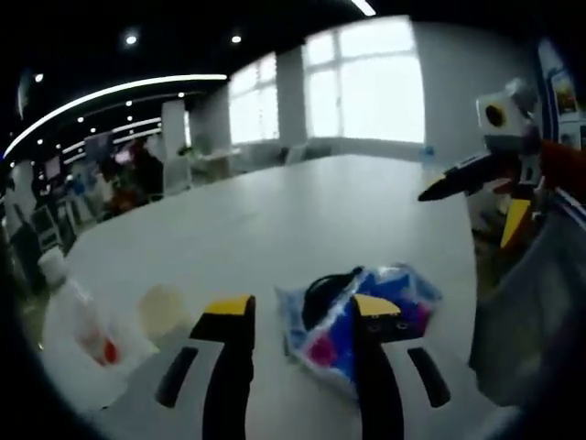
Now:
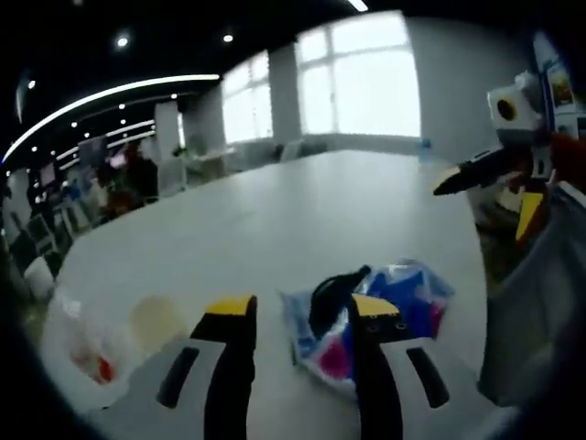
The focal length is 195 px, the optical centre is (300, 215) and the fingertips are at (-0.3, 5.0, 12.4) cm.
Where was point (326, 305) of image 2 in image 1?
[319, 302]
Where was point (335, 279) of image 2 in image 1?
[329, 278]
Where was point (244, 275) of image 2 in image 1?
[245, 273]
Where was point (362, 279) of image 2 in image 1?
[352, 278]
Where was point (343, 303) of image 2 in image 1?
[335, 301]
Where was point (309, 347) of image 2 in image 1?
[300, 340]
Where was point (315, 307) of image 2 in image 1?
[308, 304]
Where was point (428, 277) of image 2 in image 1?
[415, 280]
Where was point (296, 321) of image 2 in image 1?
[290, 316]
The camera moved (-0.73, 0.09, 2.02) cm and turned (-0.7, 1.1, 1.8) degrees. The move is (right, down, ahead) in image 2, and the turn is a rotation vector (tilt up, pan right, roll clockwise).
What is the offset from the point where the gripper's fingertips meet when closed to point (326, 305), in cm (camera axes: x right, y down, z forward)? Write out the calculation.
Same point in image 1: (319, 302)
Lens distortion: small
With the camera's turn undone = (319, 302) rotated by (0.7, -1.1, -1.8) degrees = (318, 298)
Parallax in x = 318 - 326 = -8 px, too small to triangulate
Estimated depth: about 21.1 cm
Right of the camera: about 3.0 cm
Down from the camera: about 10.7 cm
From the fingertips = (right, down, depth) - fingertips = (3.0, 10.7, 21.1) - (-0.3, 5.0, 12.4) = (3.3, 5.7, 8.7) cm
Would closing now pinch that exact spot? no
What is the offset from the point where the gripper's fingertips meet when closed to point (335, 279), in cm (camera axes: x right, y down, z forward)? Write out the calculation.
Same point in image 1: (329, 278)
Lens distortion: small
With the camera's turn undone = (329, 278) rotated by (0.7, -1.1, -1.8) degrees = (327, 274)
Parallax in x = 327 - 335 = -8 px, too small to triangulate
Estimated depth: about 24.1 cm
Right of the camera: about 4.5 cm
Down from the camera: about 8.3 cm
From the fingertips = (right, down, depth) - fingertips = (4.5, 8.3, 24.1) - (-0.3, 5.0, 12.4) = (4.8, 3.3, 11.7) cm
Would closing now pinch that exact spot? no
